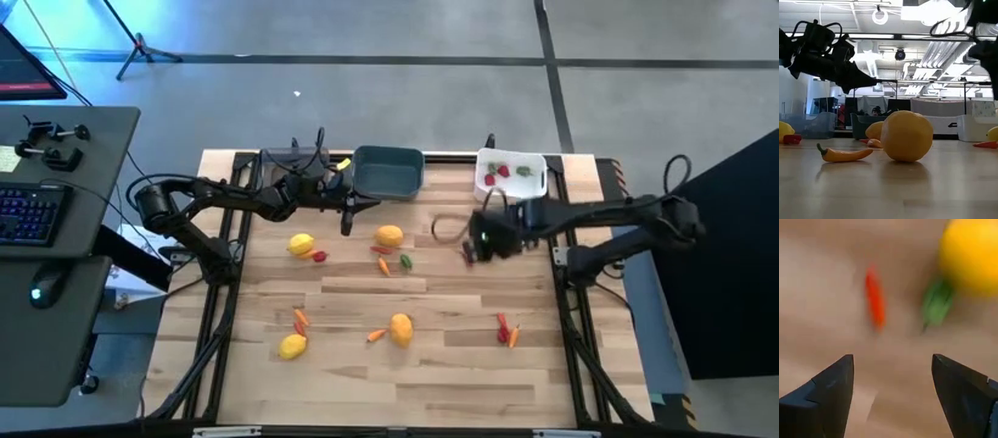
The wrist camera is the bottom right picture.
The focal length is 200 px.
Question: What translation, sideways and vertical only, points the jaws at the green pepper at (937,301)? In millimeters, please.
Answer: Roughly 40 millimetres right and 18 millimetres up.

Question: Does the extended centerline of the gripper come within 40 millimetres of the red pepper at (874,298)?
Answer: Yes

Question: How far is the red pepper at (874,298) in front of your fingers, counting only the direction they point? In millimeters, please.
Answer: It's 86 millimetres.

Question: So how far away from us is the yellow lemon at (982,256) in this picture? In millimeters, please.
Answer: Around 131 millimetres.

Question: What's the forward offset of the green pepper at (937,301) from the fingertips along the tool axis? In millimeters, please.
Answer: Roughly 73 millimetres ahead of the tips.

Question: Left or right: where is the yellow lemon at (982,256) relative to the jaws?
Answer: Pretty sure it's right.

